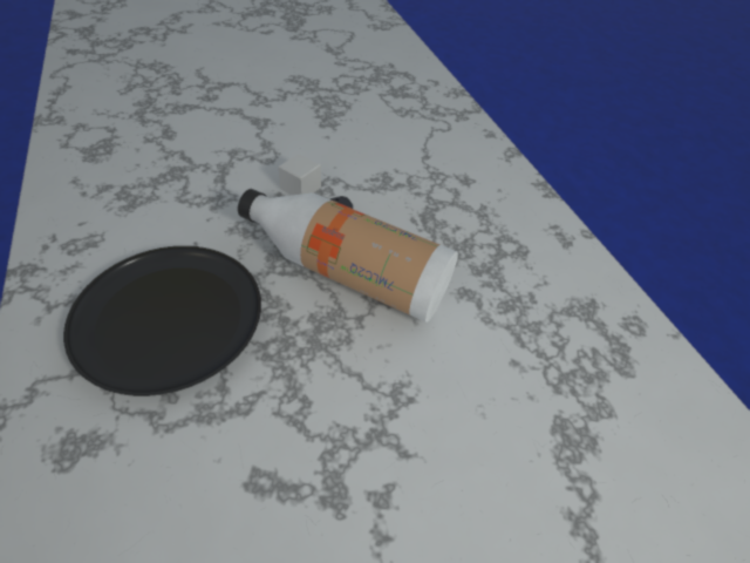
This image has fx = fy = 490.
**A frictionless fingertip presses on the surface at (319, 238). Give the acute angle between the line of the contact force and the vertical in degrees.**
48°

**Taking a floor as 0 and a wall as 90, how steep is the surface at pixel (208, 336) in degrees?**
0°

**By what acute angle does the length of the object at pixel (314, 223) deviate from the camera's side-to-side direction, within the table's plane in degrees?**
28°

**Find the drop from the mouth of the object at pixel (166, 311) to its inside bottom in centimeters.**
1.0 cm

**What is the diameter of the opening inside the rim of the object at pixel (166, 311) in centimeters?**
15.1 cm

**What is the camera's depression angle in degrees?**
49°

